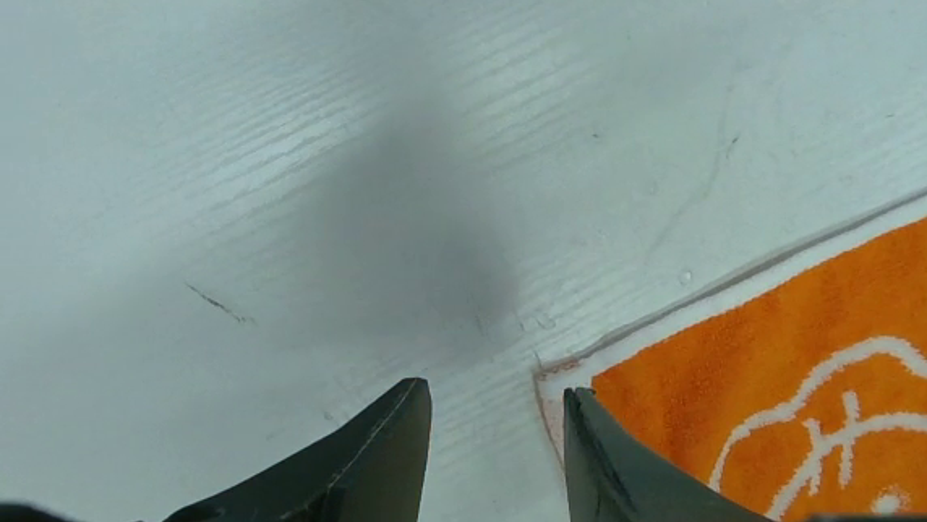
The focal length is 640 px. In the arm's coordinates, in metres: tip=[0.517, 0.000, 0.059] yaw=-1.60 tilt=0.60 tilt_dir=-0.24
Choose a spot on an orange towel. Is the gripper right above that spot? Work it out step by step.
Orange towel: pixel (869, 386)
Where the gripper would land: (481, 345)
Error right in the image ≈ 0.124 m
Error up in the image ≈ -0.017 m
Image right, in the arm's axes = (cos(yaw), sin(yaw)) = (cos(-1.60), sin(-1.60)) = (-0.029, -1.000)
Image up, in the arm's axes = (-sin(yaw), cos(yaw)) = (1.000, -0.029)
Move = error right × image right + error up × image up = 0.124 × (-0.029, -1.000) + (-0.017) × (1.000, -0.029) = (-0.021, -0.124) m
Target = tip + move = (0.517, 0.000) + (-0.021, -0.124) = (0.496, -0.124) m
Length of the move = √((-0.021)² + (-0.124)²) = 0.126 m
Lined up (within 0.02 m)? 0.126 ≥ 0.02, so no
